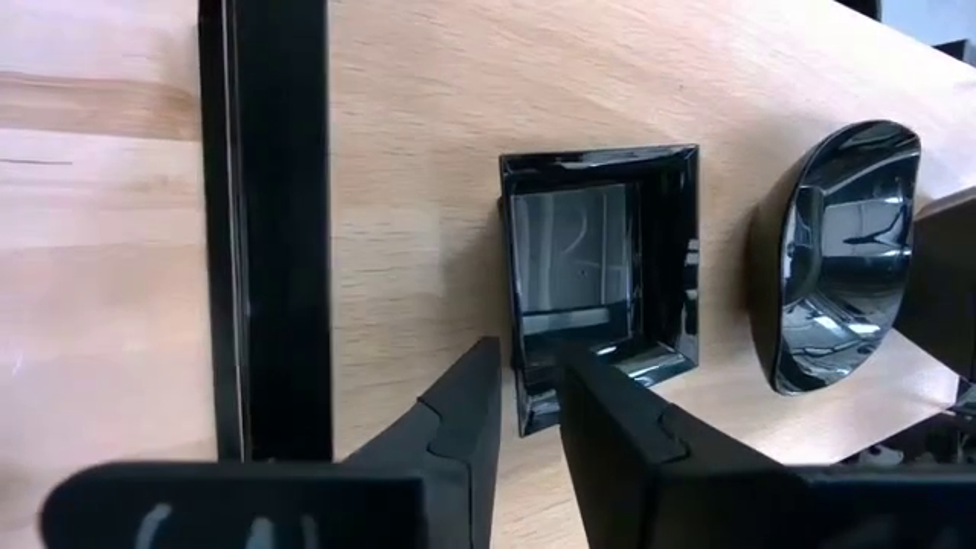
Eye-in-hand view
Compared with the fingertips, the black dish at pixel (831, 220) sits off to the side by 4.4 inches to the right.
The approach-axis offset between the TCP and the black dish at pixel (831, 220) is 3.0 inches.
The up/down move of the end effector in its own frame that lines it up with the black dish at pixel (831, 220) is 0.6 inches up.
